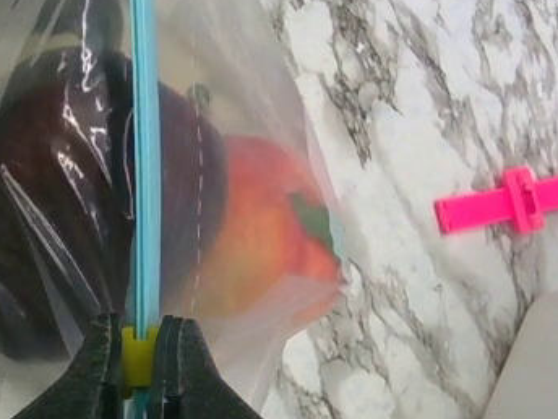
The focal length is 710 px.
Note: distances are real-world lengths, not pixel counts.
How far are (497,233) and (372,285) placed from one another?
126 mm

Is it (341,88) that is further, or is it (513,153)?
(513,153)

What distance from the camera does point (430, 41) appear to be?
0.573 meters

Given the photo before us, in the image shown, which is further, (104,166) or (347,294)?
(347,294)

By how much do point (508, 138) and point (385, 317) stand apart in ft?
0.638

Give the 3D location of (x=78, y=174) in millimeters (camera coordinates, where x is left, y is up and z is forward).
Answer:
(47, 8, 162)

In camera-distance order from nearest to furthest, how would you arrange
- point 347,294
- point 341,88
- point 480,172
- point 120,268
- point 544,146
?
point 120,268, point 347,294, point 341,88, point 480,172, point 544,146

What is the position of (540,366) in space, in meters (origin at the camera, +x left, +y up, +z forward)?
(-0.173, -0.106, 0.493)

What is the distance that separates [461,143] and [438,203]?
59 mm

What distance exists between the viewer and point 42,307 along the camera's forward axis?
0.531 ft

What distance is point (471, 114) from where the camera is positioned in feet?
1.899

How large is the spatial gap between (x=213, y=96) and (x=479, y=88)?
16.92 inches

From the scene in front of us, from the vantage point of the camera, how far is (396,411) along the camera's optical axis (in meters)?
0.487

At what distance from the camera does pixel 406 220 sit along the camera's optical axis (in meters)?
0.525

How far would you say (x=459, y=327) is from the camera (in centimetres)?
52.9

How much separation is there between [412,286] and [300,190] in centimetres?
29.8

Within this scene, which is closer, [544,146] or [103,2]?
[103,2]

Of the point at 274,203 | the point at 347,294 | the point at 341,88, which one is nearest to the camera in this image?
the point at 274,203

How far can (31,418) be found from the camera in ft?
0.280

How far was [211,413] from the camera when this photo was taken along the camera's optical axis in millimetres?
89

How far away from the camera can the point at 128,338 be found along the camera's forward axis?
0.407 feet

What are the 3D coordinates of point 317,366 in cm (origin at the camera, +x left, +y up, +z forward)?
(-2.3, -10.3, 46.4)

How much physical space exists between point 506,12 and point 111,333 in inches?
22.64
